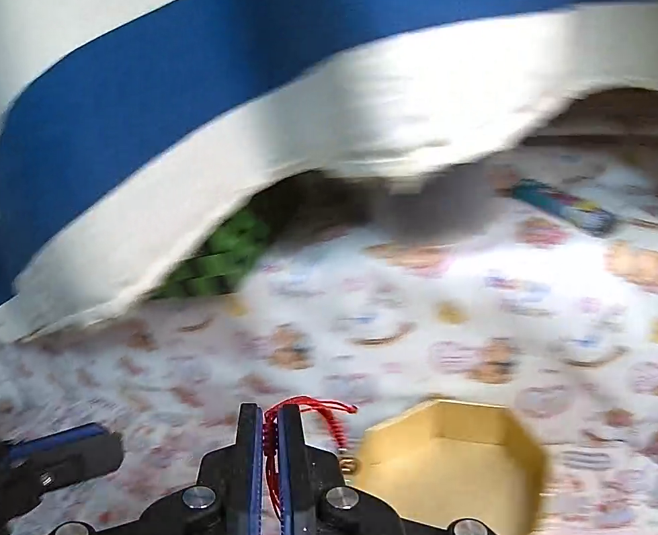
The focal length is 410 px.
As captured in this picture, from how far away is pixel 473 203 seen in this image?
216 millimetres

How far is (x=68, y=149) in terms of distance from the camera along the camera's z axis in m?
0.145

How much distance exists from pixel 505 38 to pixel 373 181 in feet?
0.252

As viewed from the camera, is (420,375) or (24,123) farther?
(420,375)

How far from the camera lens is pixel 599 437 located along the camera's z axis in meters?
0.230

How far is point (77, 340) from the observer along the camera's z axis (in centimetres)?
33.9

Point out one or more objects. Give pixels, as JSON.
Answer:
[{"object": "red cord bracelet", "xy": [339, 433]}]

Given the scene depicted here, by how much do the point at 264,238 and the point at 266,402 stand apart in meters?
0.129

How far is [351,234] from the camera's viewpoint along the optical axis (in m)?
0.250

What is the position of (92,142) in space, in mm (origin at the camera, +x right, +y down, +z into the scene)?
(-98, -56, 150)

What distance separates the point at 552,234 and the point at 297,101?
148 mm

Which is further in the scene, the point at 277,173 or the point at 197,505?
the point at 277,173

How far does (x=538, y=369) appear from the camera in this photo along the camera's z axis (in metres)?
0.223

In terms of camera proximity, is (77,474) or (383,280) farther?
(383,280)

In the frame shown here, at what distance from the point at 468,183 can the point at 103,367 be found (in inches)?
13.85

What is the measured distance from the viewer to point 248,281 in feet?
0.813

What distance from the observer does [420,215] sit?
221 mm

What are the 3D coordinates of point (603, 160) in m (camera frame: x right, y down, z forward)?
(0.201, -0.081, 0.246)
